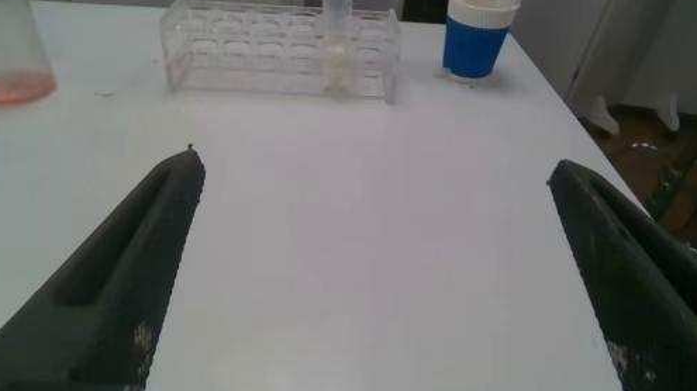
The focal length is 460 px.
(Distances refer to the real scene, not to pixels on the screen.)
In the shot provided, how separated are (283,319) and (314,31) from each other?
13.09 inches

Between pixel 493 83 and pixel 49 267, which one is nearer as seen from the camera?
pixel 49 267

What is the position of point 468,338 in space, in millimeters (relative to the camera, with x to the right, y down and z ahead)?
(73, 88, 282)

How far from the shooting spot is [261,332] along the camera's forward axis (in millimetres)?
274

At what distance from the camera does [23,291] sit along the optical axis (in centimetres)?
28.1

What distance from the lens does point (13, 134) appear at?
15.76 inches

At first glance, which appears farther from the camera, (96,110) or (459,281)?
(96,110)

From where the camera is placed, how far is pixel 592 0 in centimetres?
146.5

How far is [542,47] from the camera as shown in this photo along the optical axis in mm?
1593

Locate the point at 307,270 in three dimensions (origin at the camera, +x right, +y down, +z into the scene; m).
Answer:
(-0.028, 0.051, 0.312)

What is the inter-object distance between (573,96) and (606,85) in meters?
0.217

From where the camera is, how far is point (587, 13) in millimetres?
1492

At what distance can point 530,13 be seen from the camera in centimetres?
152.5

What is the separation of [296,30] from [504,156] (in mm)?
255

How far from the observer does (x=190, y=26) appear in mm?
463

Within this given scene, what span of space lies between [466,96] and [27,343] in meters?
0.499

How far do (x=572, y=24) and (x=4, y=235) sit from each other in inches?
66.35

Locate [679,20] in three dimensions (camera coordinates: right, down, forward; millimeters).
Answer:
(1232, -652, 1702)

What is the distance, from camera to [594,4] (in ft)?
4.810

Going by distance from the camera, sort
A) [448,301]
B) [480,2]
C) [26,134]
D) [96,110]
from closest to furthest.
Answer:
1. [448,301]
2. [26,134]
3. [96,110]
4. [480,2]

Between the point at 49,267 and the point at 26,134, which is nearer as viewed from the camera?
the point at 49,267

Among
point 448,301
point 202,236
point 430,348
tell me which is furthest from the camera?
point 202,236

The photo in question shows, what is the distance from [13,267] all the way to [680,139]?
7.074 feet
